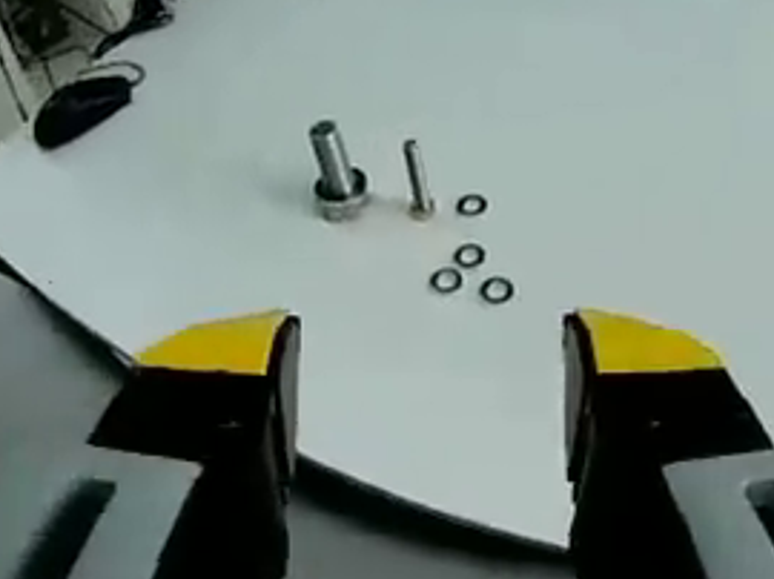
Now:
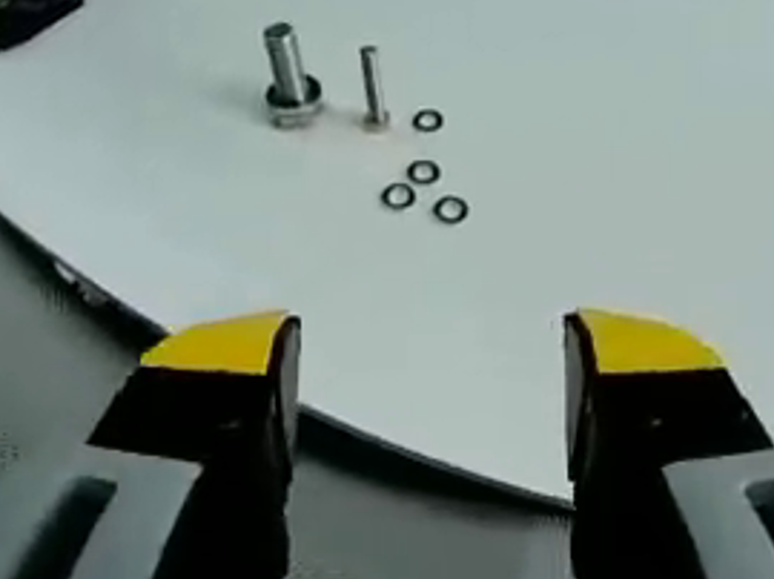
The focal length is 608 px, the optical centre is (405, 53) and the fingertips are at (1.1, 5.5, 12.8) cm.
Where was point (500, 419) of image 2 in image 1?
[537, 483]
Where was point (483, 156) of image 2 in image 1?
[528, 231]
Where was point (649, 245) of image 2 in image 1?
[688, 305]
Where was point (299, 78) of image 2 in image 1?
[345, 171]
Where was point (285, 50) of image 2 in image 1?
[330, 146]
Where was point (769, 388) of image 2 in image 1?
out of view
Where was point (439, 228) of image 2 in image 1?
[485, 308]
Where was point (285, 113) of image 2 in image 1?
[333, 205]
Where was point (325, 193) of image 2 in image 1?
[374, 280]
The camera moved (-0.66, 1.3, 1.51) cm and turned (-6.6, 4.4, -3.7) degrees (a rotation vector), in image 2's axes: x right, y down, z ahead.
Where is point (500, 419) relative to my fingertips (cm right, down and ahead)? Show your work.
Match in image 1: (537, 483)
Lens distortion: too large to triangulate
Estimated depth ≈ 23.3 cm
Right of the camera ≈ 4.2 cm
Down from the camera ≈ 16.3 cm
From the fingertips = (right, down, depth) − fingertips = (4.2, 16.3, 23.3) − (1.1, 5.5, 12.8) = (3.1, 10.8, 10.5) cm
Between the fingers? no
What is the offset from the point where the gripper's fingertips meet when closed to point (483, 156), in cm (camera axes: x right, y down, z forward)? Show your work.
Match in image 1: (528, 231)
Lens distortion: too large to triangulate
Estimated depth ≈ 35.6 cm
Right of the camera = (x − centre x) × depth ÷ focal length = (483 − 405) × 35.6 ÷ 608 = 4.6 cm
Down from the camera = (y − centre y) × depth ÷ focal length = (156 − 53) × 35.6 ÷ 608 = 6.0 cm
From the fingertips = (right, down, depth) − fingertips = (4.6, 6.0, 35.6) − (1.1, 5.5, 12.8) = (3.5, 0.5, 22.8) cm
Between the fingers? no
